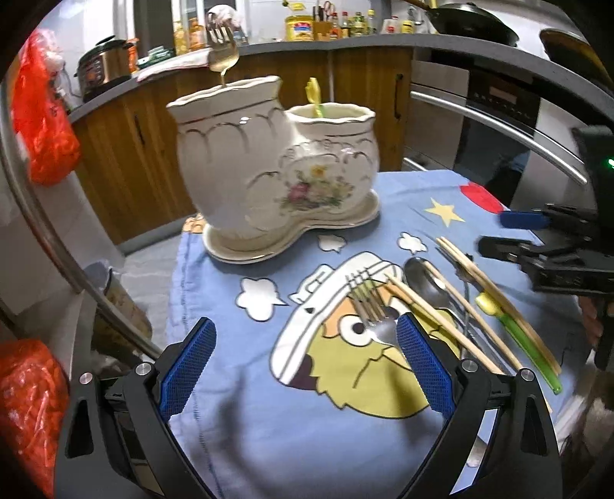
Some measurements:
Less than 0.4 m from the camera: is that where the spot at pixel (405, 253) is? yes
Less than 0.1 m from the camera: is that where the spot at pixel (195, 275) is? no
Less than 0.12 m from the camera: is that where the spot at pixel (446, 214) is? no
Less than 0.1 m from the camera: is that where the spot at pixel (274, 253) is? no
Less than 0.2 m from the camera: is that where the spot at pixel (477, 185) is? no
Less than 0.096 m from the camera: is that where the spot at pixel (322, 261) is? no
